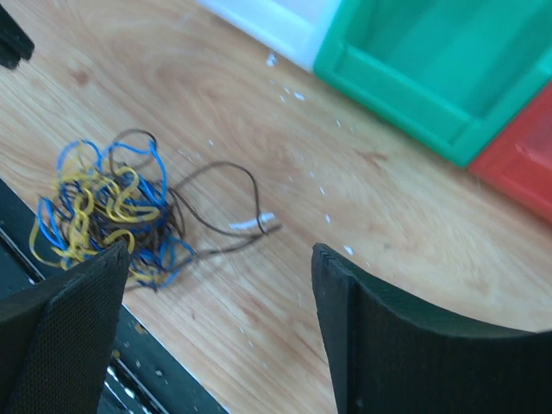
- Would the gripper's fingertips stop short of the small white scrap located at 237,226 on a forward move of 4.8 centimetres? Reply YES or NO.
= YES
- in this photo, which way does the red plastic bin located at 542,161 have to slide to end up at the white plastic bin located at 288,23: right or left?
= left
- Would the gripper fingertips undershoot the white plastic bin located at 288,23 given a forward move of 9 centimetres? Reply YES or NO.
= YES
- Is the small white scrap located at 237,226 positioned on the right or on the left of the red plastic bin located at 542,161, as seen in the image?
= left
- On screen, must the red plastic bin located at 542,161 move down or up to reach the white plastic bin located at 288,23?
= up
